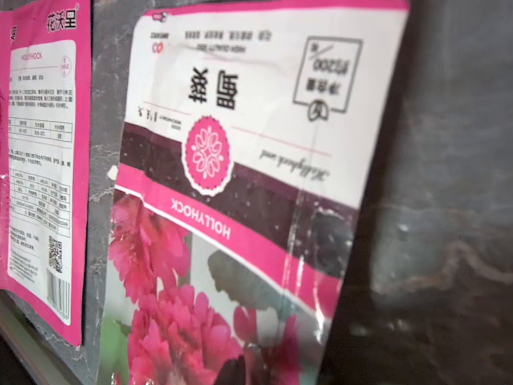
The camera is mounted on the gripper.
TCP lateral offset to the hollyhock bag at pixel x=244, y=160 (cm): 1 to the left
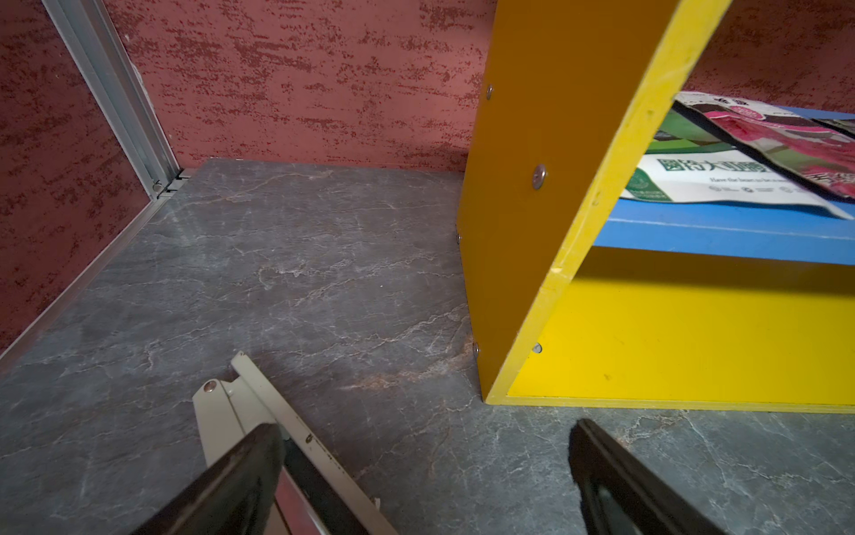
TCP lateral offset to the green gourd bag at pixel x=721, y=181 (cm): 13 to the right
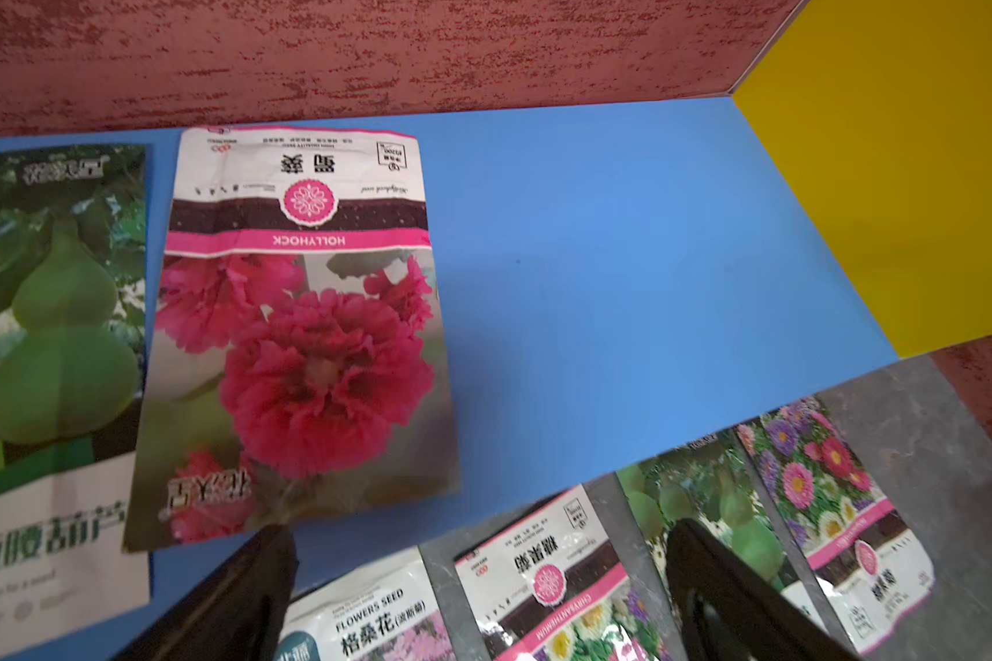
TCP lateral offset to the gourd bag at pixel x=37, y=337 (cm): 16 to the left
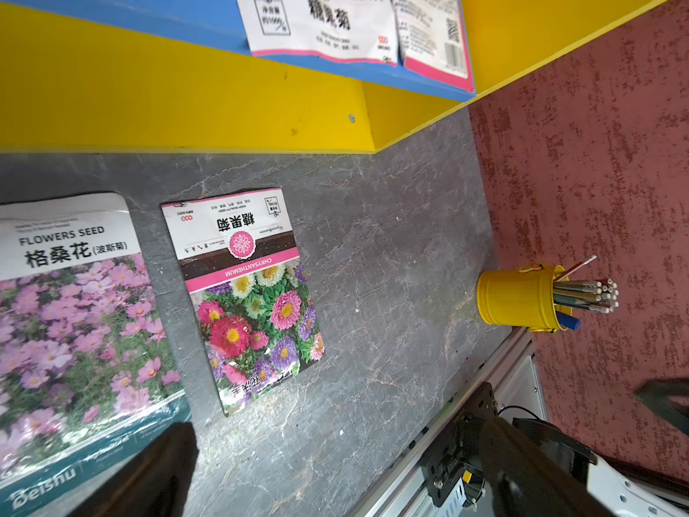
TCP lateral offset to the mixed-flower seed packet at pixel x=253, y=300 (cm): 8 to the left
